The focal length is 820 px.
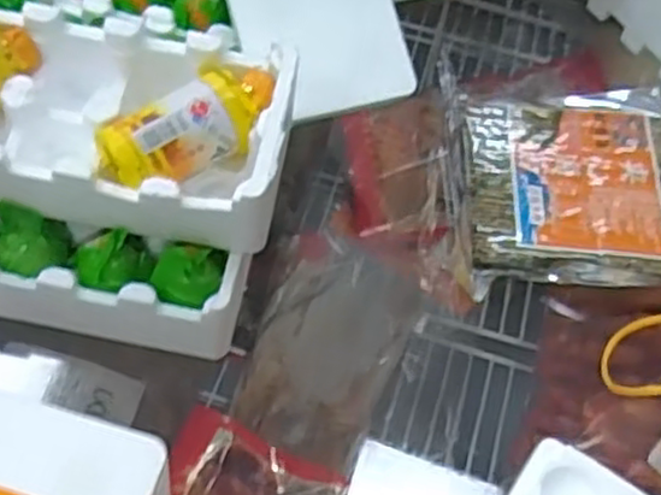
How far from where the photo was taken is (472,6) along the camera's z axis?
873mm

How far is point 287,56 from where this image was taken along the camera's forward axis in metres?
0.532

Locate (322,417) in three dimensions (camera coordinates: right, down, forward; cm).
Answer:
(-0.8, 16.4, 78.9)

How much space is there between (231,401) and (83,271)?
0.988ft

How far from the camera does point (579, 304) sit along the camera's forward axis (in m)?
0.804

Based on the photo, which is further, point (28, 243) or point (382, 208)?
point (382, 208)

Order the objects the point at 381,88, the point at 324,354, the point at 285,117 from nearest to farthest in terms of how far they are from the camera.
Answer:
the point at 285,117, the point at 381,88, the point at 324,354

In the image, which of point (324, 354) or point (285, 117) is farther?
point (324, 354)

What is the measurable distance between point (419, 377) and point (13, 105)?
0.508 meters

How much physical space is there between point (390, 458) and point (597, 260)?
0.302 m

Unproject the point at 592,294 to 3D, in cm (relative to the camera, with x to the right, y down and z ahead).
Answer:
(24.9, 4.5, 80.2)

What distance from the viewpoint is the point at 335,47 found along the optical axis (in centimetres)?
62.2

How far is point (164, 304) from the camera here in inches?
21.22

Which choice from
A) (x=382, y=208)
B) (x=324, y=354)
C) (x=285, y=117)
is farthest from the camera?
(x=382, y=208)

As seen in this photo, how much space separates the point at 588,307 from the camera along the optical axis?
801 mm

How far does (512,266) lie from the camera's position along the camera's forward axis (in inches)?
25.11

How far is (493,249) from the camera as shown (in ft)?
2.057

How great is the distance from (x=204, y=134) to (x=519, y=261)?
267mm

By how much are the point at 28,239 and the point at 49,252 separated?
1.7cm

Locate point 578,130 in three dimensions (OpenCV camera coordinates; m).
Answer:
(0.205, -0.096, 0.703)

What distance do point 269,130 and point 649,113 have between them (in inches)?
14.61

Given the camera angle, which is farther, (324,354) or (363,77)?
(324,354)

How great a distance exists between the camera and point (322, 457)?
2.518 feet
